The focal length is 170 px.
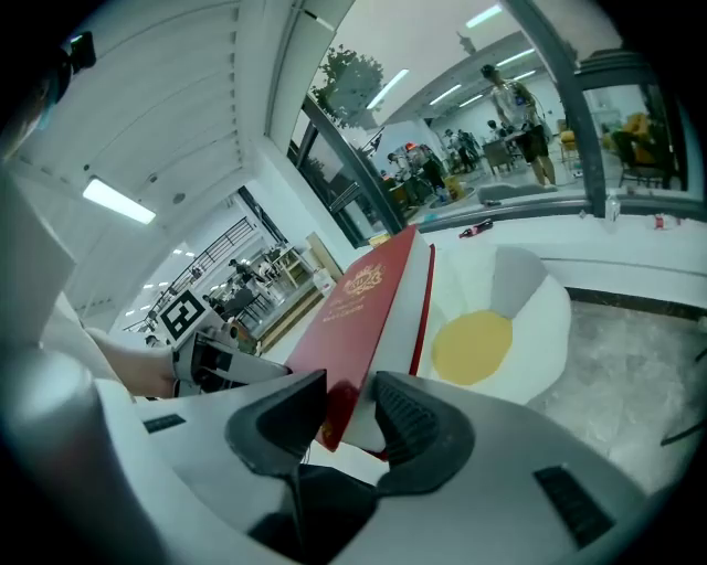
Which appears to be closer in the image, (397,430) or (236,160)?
(397,430)

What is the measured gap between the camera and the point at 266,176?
7.261 ft

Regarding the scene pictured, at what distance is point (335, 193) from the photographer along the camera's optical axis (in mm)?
2008

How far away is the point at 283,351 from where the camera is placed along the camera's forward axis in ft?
7.223

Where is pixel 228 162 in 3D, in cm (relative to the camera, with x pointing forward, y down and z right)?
(198.0, -209.4, -206.7)

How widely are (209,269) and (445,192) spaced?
687.2 centimetres

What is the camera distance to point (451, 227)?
1.195m

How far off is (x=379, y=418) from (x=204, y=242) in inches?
276.80

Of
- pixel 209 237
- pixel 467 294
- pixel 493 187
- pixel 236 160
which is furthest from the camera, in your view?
pixel 209 237

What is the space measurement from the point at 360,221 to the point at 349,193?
23.77 inches

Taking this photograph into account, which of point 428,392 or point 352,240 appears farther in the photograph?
point 352,240

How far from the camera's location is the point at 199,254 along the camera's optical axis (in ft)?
14.916

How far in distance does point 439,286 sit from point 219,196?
11.837 ft

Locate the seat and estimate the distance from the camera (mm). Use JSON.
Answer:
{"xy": [496, 320], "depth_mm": 624}

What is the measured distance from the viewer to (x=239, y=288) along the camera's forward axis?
333.2 cm

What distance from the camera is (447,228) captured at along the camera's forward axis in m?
1.218

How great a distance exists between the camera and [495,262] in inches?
25.53

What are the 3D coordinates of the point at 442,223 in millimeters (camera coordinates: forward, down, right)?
(1243, -548, 742)
